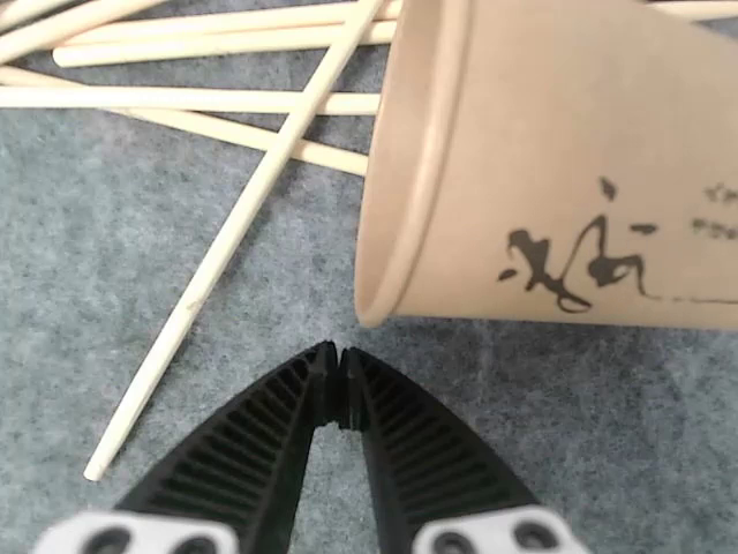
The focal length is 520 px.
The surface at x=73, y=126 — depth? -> around 14.9 centimeters
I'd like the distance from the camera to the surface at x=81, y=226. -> around 14.6 centimeters
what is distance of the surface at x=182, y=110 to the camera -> around 14.4 centimeters
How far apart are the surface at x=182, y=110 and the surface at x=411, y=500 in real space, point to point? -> around 11.6 centimeters
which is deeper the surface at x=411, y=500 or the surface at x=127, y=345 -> the surface at x=127, y=345
